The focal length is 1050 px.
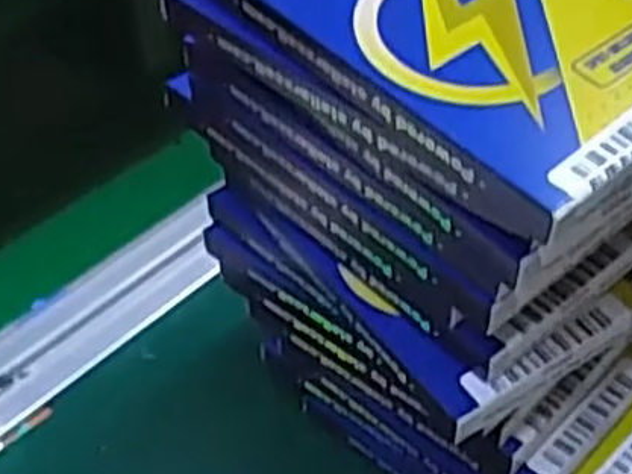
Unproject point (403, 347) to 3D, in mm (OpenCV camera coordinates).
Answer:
(26, 33, 312)

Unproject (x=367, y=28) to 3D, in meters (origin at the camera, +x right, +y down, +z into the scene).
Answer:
(0.013, -0.054, 0.271)

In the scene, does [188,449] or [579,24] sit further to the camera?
[188,449]

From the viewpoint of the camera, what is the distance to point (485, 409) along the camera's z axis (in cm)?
29.6

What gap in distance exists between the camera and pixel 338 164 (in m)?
0.30

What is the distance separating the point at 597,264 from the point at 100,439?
0.20 m

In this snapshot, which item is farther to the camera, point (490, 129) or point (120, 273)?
point (120, 273)

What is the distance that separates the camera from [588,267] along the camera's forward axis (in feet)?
1.02

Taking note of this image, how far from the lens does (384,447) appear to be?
0.38 metres

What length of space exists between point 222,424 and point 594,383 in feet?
0.48

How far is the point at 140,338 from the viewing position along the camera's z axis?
0.45 m

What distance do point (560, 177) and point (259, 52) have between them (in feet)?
0.32

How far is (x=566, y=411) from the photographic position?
0.34 m

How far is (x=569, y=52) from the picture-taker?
0.26m

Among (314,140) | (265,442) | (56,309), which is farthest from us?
(56,309)

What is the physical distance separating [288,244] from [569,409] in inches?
4.24

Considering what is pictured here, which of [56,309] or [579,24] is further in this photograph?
[56,309]

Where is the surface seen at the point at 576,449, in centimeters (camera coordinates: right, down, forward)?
(8.5, 7.0, 33.8)

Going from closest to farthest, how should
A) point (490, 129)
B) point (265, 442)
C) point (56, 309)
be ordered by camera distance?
point (490, 129), point (265, 442), point (56, 309)

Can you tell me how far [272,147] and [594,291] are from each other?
0.354 ft

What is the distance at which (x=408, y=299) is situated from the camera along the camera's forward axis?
311 millimetres

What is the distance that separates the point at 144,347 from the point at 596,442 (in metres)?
0.19

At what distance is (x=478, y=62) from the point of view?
0.26 metres
